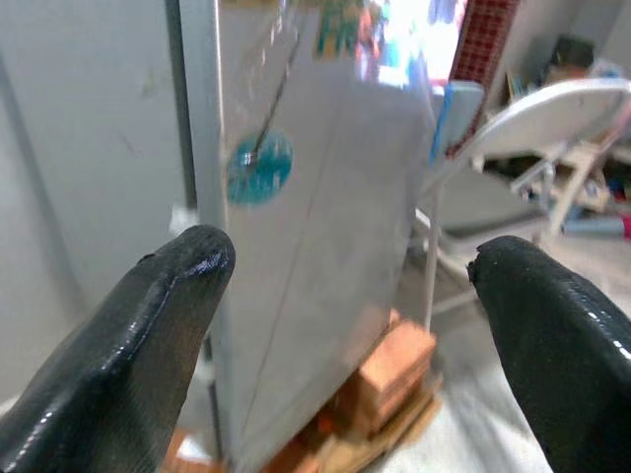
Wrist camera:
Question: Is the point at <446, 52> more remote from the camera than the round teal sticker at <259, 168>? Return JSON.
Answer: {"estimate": true}

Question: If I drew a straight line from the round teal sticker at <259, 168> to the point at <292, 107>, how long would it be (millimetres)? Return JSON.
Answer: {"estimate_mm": 59}

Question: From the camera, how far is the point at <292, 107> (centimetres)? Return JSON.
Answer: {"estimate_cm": 34.4}

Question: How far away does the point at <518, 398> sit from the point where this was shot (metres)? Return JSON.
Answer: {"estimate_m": 0.083}

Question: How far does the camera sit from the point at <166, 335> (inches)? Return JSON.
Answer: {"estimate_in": 2.7}

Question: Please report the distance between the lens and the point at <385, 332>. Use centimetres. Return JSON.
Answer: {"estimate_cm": 86.7}

